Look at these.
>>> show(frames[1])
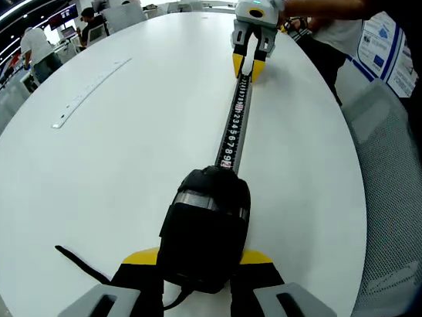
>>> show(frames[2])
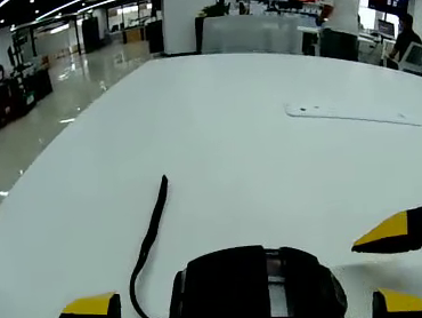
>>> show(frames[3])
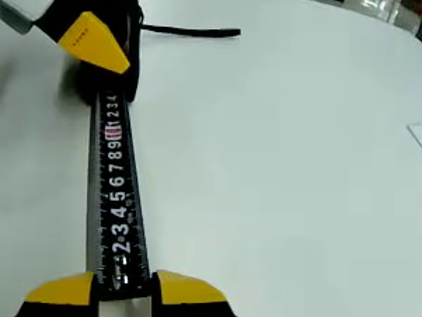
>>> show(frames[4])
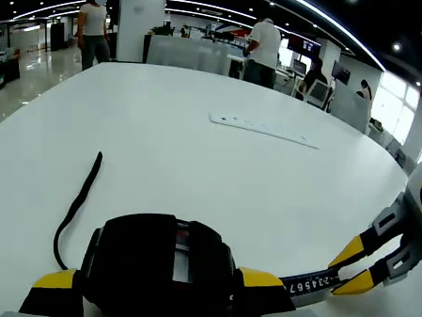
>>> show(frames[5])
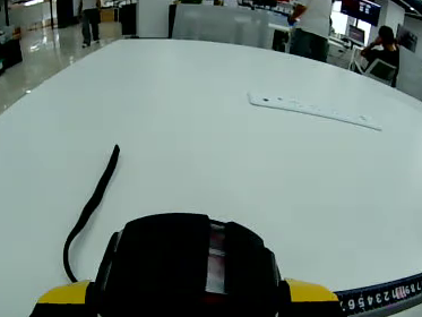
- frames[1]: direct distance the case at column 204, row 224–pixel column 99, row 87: 15.5 inches
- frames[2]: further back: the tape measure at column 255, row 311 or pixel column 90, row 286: pixel column 90, row 286
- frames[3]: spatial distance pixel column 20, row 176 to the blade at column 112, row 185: 2.6 inches
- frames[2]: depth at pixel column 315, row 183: 9.7 inches
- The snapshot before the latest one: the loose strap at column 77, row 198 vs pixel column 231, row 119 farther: pixel column 231, row 119
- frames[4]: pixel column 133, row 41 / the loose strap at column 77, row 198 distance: 220.4 inches
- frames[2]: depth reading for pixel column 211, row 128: 14.3 inches
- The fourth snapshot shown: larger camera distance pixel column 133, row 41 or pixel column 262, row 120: pixel column 133, row 41
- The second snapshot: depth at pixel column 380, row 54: 106.7 inches
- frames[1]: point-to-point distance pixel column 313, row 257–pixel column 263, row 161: 5.2 inches
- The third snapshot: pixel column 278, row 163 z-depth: 8.4 inches
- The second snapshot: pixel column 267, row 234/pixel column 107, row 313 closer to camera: pixel column 107, row 313
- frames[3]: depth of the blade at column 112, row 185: 5.8 inches
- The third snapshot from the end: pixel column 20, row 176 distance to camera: 6.1 inches
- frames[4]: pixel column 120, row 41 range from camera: 168.3 inches
